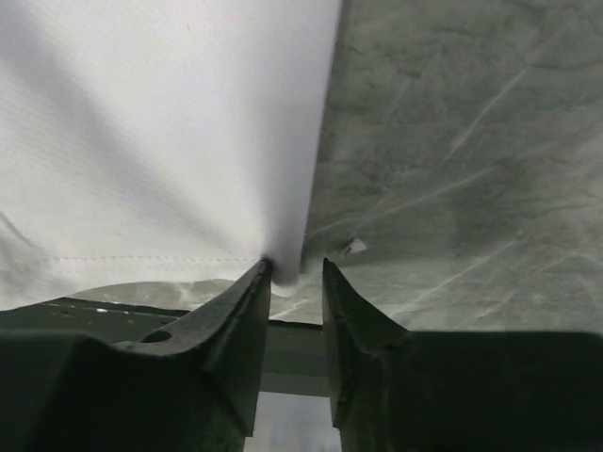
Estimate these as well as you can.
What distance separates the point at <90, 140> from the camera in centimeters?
Looks like 11 cm.
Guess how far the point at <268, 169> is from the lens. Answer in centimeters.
Its depth is about 11 cm.
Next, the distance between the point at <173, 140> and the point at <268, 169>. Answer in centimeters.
I'd say 3 cm.
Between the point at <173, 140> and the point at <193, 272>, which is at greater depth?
The point at <193, 272> is the more distant one.
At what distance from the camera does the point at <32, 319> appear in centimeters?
Looks like 22 cm.
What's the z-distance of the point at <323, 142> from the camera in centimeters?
Maybe 11 cm.
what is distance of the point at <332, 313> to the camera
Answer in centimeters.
I'd estimate 10 cm.
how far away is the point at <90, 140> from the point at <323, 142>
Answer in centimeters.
About 7 cm apart.
